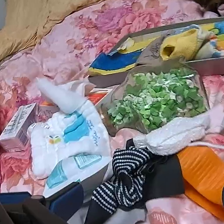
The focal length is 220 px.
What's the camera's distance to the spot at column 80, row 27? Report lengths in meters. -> Close to 0.744 m.
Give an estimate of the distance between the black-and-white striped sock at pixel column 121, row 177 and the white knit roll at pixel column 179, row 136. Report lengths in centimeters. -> It's about 7.2 cm.
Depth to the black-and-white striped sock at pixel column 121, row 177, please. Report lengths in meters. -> I'd estimate 0.214 m.
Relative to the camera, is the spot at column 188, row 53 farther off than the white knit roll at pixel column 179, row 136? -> Yes
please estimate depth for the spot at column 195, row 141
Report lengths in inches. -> 8.2 in.
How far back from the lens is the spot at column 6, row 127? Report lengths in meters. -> Close to 0.406 m.
